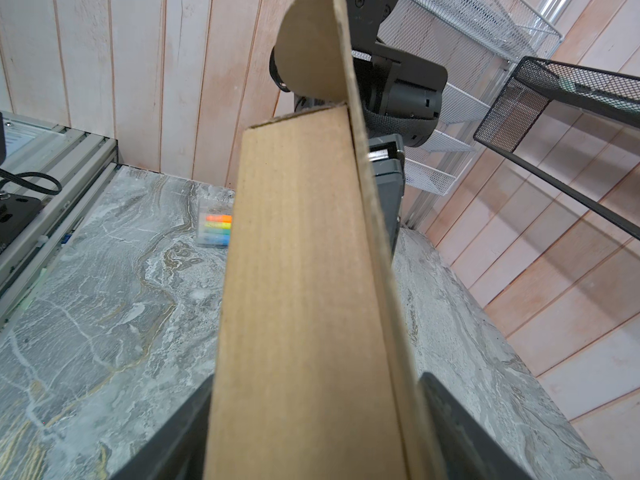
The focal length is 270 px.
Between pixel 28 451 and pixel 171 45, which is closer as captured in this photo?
pixel 28 451

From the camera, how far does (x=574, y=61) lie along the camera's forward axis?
500 millimetres

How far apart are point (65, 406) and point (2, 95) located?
53.6 cm

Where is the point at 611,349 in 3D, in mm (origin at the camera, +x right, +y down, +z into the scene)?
(431, 150, 403)

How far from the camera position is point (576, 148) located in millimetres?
481

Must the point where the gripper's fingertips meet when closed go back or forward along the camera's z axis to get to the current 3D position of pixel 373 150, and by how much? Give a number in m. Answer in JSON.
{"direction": "forward", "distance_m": 0.073}

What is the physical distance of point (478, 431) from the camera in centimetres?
6.7

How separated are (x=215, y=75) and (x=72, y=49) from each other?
217 mm

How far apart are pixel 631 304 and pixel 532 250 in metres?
0.146

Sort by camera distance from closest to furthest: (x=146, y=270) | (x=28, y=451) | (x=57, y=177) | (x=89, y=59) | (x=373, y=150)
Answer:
(x=373, y=150)
(x=28, y=451)
(x=146, y=270)
(x=57, y=177)
(x=89, y=59)

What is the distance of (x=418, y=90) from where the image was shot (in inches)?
8.87

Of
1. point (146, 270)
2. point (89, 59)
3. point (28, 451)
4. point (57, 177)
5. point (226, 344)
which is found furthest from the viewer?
point (89, 59)

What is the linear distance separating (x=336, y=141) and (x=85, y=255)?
14.26 inches

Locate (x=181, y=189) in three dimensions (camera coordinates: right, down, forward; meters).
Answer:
(-0.248, -0.084, 0.479)

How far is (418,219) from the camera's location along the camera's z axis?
770 mm

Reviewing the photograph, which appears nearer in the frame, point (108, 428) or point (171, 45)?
point (108, 428)

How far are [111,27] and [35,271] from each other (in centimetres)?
37.1

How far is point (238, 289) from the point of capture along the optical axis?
0.277ft

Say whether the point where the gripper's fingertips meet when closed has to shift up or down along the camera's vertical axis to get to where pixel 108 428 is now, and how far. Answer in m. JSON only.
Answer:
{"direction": "down", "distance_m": 0.094}

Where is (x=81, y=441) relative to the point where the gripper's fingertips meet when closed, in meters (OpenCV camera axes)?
(-0.181, 0.097, 0.113)

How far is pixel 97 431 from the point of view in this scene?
0.706ft

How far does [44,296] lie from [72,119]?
1.248 ft

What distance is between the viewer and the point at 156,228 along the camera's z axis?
392mm

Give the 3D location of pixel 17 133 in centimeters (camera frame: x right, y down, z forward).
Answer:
(-48.4, -16.1, 42.5)

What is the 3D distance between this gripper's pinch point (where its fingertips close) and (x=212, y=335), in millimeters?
250

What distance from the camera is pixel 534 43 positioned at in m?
0.480

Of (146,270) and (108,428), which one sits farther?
(146,270)
